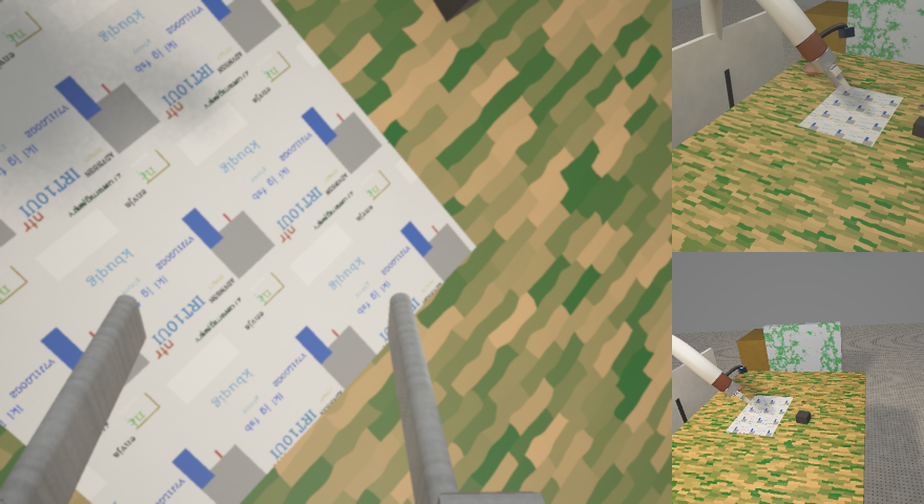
- From where this photo was taken, how far away is the spot at pixel column 142, row 441?
- approximately 209 mm
- Ranking the spot at pixel column 61, row 319 and the spot at pixel column 607, row 188 by distance from the camera, which comes out farther?
- the spot at pixel column 607, row 188
- Figure out the depth difference between the spot at pixel column 563, row 44 and the closer spot at pixel column 297, row 415
- approximately 56 mm
- At what distance from the camera does the spot at pixel column 204, row 408 appear?
- approximately 217 mm
- Tell me the distance from the camera to the spot at pixel column 138, row 69.
- approximately 215 mm
- Between the spot at pixel column 607, row 188 and the spot at pixel column 142, row 441, how far is it?
- approximately 284 mm
- Tell me how far it is between the spot at pixel column 563, row 44 and the spot at pixel column 61, row 319.
- approximately 301 mm
